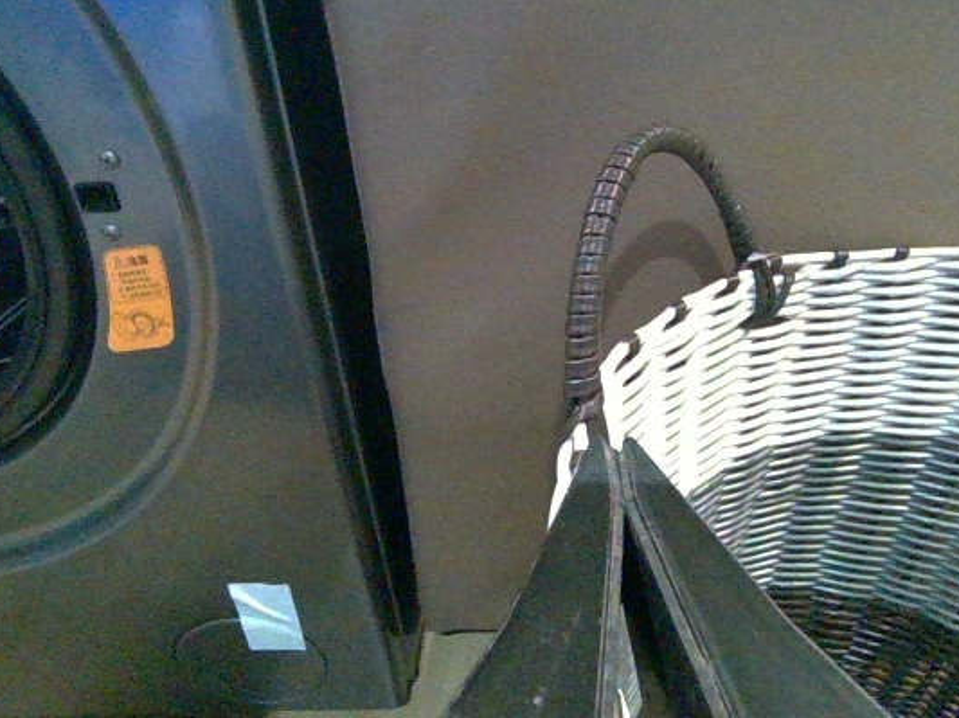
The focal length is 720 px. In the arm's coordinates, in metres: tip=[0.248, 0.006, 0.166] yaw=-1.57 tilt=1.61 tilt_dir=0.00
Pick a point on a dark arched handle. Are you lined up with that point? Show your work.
Dark arched handle: at (596, 242)
Spot straight below the gripper: (592, 455)
Offset right in the image ≈ 0.010 m
Offset up in the image ≈ 0.132 m
Image right, in the arm's axes = (cos(yaw), sin(yaw)) = (cos(-1.57), sin(-1.57)) = (0.001, -1.000)
Image up, in the arm's axes = (-sin(yaw), cos(yaw)) = (1.000, 0.001)
Move = offset right × image right + offset up × image up = 0.010 × (0.001, -1.000) + 0.132 × (1.000, 0.001) = (0.132, -0.010) m
New position = tip + move = (0.248, 0.006) + (0.132, -0.010) = (0.380, -0.004) m
Distance to move = √(0.132² + (-0.010)²) = 0.132 m
Lined up (within 0.02 m)? 0.132 ≥ 0.02, so no
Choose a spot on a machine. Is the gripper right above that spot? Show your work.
Machine: at (161, 450)
Spot straight below the gripper: (592, 455)
Offset right in the image ≈ -0.224 m
Offset up in the image ≈ 0.231 m
Image right, in the arm's axes = (cos(yaw), sin(yaw)) = (cos(-1.57), sin(-1.57)) = (0.001, -1.000)
Image up, in the arm's axes = (-sin(yaw), cos(yaw)) = (1.000, 0.001)
Move = offset right × image right + offset up × image up = -0.224 × (0.001, -1.000) + 0.231 × (1.000, 0.001) = (0.231, 0.224) m
New position = tip + move = (0.248, 0.006) + (0.231, 0.224) = (0.479, 0.230) m
Distance to move = √(0.231² + 0.224²) = 0.322 m
Lined up (within 0.02 m)? 0.322 ≥ 0.02, so no
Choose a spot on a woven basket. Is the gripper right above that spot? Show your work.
Woven basket: at (896, 396)
Spot straight below the gripper: (592, 455)
Offset right in the image ≈ 0.176 m
Offset up in the image ≈ 0.230 m
Image right, in the arm's axes = (cos(yaw), sin(yaw)) = (cos(-1.57), sin(-1.57)) = (0.001, -1.000)
Image up, in the arm's axes = (-sin(yaw), cos(yaw)) = (1.000, 0.001)
Move = offset right × image right + offset up × image up = 0.176 × (0.001, -1.000) + 0.230 × (1.000, 0.001) = (0.230, -0.176) m
New position = tip + move = (0.248, 0.006) + (0.230, -0.176) = (0.478, -0.170) m
Distance to move = √(0.230² + (-0.176)²) = 0.290 m
Lined up (within 0.02 m)? 0.290 ≥ 0.02, so no
